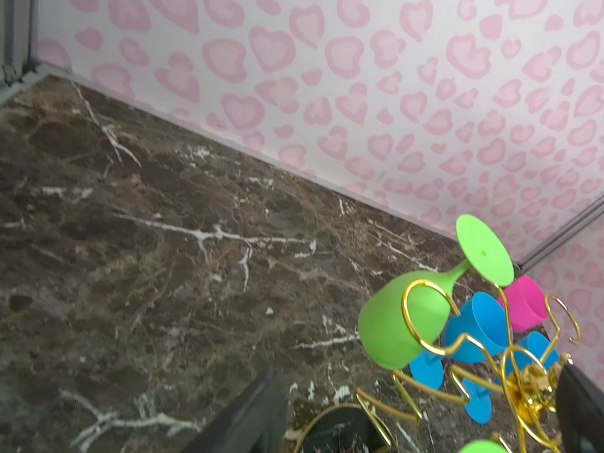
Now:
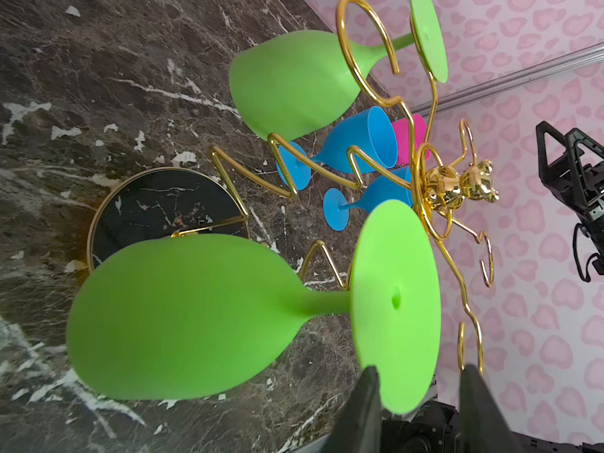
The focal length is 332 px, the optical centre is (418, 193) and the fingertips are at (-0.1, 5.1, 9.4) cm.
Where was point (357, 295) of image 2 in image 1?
out of view
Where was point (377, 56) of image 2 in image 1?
[453, 279]
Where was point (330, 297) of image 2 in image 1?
out of view
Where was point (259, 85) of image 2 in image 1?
[378, 330]
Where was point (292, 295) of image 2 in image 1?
out of view
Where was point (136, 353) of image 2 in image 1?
out of view
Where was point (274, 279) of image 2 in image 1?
out of view
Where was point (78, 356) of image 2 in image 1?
out of view
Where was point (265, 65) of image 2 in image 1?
[378, 315]
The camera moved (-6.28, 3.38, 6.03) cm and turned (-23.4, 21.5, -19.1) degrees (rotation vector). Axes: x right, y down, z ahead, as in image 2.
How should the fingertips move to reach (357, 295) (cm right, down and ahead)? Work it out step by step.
In image 1: out of view, so can't triangulate
Depth by eye ≈ 10.9 cm
Right of the camera ≈ -2.0 cm
Down from the camera ≈ 3.1 cm
Offset = (right, down, depth) − fingertips = (-2.0, 3.1, 10.9) − (-0.1, 5.1, 9.4) = (-1.9, -2.0, 1.5) cm
Is that point where the fingertips would close? no
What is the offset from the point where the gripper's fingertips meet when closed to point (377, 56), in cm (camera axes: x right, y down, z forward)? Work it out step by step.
In image 1: (453, 279)
Lens distortion: small, but non-square pixels can throw off triangulation
Depth by eye ≈ 26.8 cm
Right of the camera ≈ -3.3 cm
Down from the camera ≈ -10.4 cm
Offset = (right, down, depth) − fingertips = (-3.3, -10.4, 26.8) − (-0.1, 5.1, 9.4) = (-3.2, -15.5, 17.4) cm
Is that point where the fingertips would close? no
